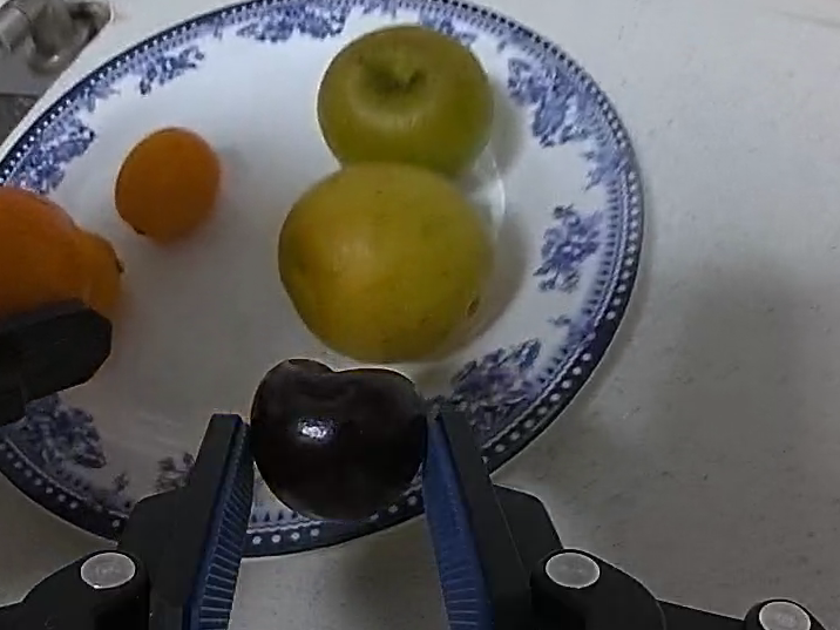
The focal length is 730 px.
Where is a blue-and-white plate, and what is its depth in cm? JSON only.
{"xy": [205, 319], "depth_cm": 20.3}
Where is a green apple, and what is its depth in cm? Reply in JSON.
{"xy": [400, 96], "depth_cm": 18.9}
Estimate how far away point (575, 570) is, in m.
0.074
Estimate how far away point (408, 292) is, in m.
0.156
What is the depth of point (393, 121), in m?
0.188
